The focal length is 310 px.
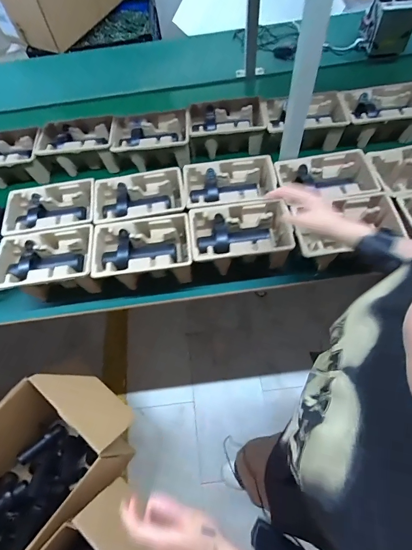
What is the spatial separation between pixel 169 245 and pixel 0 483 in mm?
1250

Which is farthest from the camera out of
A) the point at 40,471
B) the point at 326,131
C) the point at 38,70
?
the point at 38,70

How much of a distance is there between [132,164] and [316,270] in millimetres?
615

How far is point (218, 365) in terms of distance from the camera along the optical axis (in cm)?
146.3

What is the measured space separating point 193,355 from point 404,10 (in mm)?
1544

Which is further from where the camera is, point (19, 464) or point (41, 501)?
point (19, 464)

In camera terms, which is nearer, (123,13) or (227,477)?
(227,477)

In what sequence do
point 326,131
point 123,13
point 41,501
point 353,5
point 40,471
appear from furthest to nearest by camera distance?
point 353,5, point 123,13, point 40,471, point 41,501, point 326,131

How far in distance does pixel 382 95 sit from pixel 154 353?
49.70 inches

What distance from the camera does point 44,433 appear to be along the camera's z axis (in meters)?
1.271

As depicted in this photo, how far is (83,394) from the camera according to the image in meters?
1.069

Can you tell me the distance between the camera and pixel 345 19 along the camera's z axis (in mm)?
1328

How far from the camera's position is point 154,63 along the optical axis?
1.353m

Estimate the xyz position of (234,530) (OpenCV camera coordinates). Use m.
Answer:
(0.102, 0.919, 1.131)

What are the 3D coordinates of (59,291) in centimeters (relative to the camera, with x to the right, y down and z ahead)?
(-35.9, 4.1, 77.3)

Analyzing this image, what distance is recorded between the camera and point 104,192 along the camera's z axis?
828 millimetres

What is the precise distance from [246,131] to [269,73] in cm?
50.9

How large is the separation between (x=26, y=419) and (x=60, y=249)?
2.865 ft

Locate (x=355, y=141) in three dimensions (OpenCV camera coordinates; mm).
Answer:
(474, -423, 998)

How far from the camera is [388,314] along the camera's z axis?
27.7 centimetres

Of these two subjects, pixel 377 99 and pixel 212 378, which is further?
pixel 212 378

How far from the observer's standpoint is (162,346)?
1427 millimetres

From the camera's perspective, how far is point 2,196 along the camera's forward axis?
100.5cm
